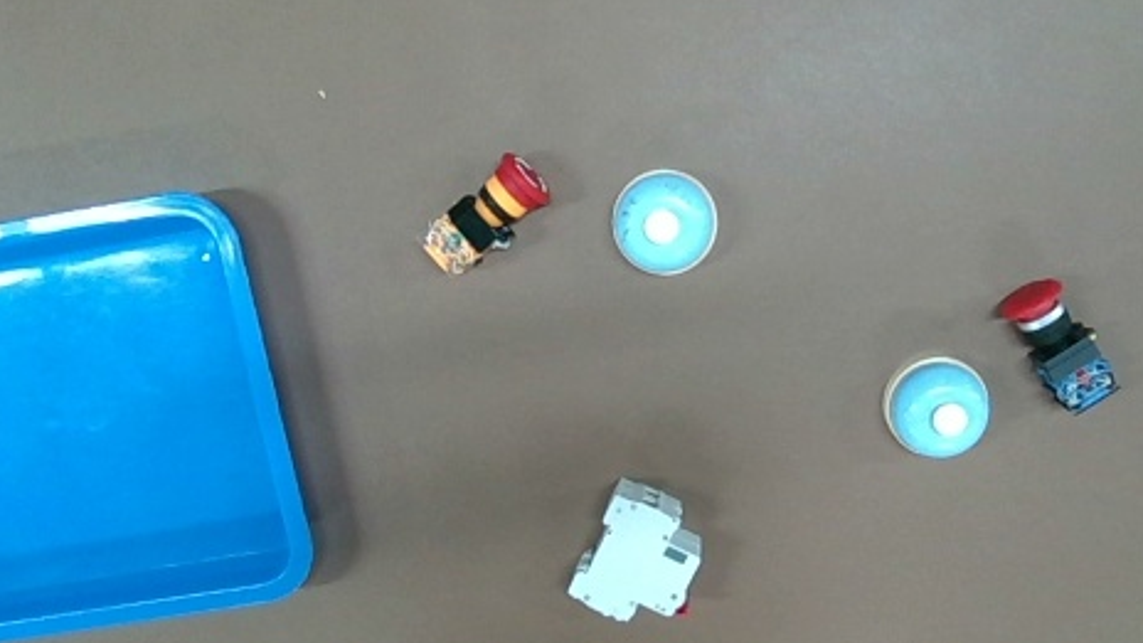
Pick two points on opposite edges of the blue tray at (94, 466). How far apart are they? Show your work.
Physical size ≈ 26.2 cm
Edge pixels: (43, 217), (107, 624)
Size in the image = √((107 - 43)² + (624 - 217)²) = 412 px
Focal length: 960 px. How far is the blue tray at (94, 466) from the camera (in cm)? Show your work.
Depth = focal length × physical size / size in the image = 960 × 26.2 / 412 = 61.0 cm
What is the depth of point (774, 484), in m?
0.617
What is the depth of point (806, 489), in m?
0.617
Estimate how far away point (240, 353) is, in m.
0.609
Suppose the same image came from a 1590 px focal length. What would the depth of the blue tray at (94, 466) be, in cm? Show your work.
Depth = focal length × physical size / size in the image = 1590 × 26.2 / 412 = 101.1 cm
